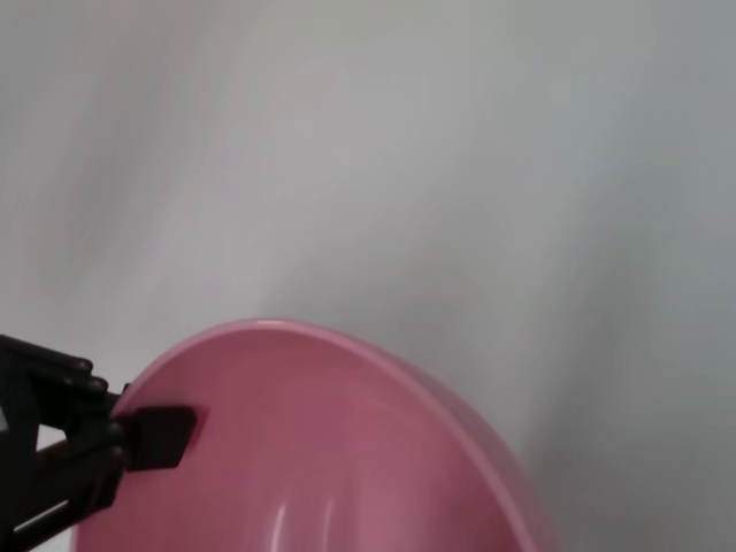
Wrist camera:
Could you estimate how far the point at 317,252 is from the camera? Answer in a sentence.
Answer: Measured from the camera, the point at 317,252 is 34.6 cm away.
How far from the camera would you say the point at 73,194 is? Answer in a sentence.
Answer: Along the camera's viewing axis, the point at 73,194 is 42.2 cm out.
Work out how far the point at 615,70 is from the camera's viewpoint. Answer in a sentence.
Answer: The camera is separated from the point at 615,70 by 31.9 cm.
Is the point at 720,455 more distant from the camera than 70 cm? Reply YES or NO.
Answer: NO
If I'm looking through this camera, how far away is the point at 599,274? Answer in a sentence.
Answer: Seen from the camera, the point at 599,274 lies at a depth of 29.5 cm.
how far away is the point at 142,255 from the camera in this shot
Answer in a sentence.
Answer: From the look of it, the point at 142,255 is 38.7 cm from the camera.
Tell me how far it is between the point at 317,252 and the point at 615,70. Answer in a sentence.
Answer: The actual distance between the point at 317,252 and the point at 615,70 is close to 15.8 cm.
